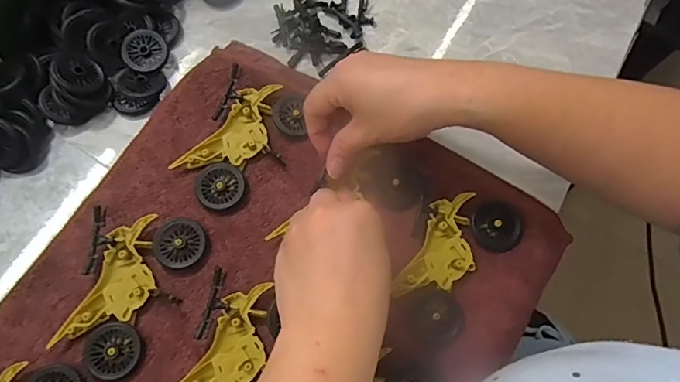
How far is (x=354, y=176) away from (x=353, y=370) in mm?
161

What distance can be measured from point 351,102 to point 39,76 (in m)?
0.26

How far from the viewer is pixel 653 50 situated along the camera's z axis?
2.685 feet

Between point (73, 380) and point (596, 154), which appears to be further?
point (73, 380)

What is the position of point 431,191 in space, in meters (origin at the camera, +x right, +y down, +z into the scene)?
(0.070, 0.000, 0.362)

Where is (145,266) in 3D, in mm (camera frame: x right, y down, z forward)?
(-142, 55, 344)

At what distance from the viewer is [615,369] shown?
0.766 feet

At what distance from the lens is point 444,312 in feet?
1.10

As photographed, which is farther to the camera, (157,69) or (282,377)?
(157,69)

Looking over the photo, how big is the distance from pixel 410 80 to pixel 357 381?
0.18m

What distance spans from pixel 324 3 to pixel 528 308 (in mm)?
314

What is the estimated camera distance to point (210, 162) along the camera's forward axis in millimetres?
373

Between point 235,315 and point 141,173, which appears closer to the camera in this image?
point 235,315

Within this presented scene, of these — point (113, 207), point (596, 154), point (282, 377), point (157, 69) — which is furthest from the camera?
point (157, 69)

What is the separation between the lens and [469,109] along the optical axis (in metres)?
0.29

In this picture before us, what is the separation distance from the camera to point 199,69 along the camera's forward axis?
404mm

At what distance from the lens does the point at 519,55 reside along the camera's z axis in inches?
16.87

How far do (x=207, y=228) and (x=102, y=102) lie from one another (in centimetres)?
14.0

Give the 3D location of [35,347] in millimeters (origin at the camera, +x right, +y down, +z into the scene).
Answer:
(-211, 109, 327)

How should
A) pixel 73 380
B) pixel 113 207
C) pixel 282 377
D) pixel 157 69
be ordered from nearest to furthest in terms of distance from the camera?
pixel 282 377, pixel 73 380, pixel 113 207, pixel 157 69

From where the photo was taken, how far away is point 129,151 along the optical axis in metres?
0.38

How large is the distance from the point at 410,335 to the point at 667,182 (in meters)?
0.19

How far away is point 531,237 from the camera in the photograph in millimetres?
355
